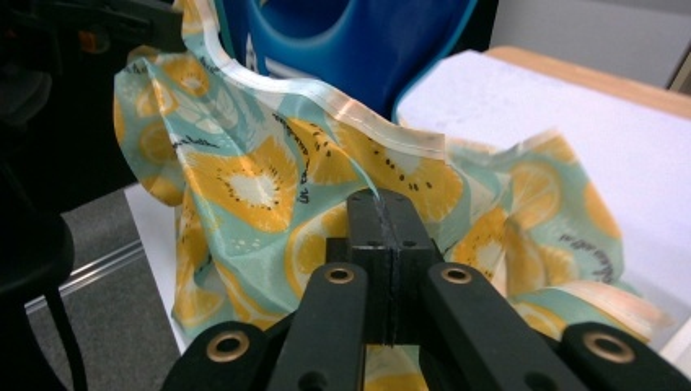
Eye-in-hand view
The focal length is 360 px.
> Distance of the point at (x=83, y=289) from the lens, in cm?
109.0
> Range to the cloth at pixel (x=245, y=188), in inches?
5.7
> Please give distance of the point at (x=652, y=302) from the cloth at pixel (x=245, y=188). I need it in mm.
255
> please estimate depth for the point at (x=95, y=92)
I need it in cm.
104.7
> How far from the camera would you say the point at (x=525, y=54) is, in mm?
537
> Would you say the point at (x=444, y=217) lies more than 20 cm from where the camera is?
no
